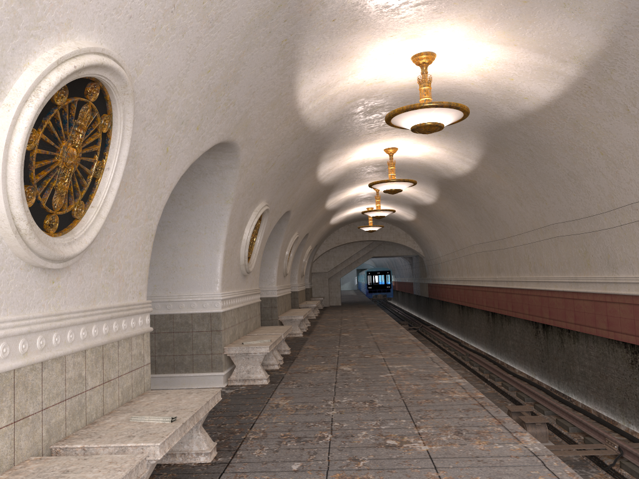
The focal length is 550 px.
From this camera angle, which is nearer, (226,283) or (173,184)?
(173,184)

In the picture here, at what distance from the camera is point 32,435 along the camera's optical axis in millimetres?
2857

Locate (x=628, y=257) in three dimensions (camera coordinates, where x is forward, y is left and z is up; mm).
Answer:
(7615, -4255, -253)

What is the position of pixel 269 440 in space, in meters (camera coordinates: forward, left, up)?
(4.72, 0.42, -1.71)

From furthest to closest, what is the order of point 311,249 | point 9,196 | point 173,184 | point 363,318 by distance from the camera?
point 311,249 → point 363,318 → point 173,184 → point 9,196

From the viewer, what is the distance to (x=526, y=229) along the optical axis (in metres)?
11.3

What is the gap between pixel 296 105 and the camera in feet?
22.1

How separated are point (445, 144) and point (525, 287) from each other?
3.80 m

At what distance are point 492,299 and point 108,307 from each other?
12750 millimetres

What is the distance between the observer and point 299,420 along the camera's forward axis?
5.34 metres

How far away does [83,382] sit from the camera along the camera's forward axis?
3.42m

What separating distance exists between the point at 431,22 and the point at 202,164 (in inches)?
119

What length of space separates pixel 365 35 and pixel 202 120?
6.98 feet

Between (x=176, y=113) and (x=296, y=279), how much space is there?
15223 millimetres

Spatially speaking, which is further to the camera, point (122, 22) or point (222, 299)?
point (222, 299)

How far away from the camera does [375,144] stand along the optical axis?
35.9ft

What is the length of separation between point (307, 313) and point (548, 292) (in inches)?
254

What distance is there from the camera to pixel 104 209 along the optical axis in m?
3.47

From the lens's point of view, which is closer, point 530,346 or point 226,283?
point 226,283

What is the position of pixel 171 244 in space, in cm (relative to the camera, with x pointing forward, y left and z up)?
(733, 196, -6)

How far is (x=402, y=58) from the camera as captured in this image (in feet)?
22.1

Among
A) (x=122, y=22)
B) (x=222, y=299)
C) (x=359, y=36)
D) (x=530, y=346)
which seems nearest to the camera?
(x=122, y=22)

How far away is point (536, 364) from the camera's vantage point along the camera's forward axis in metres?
11.9
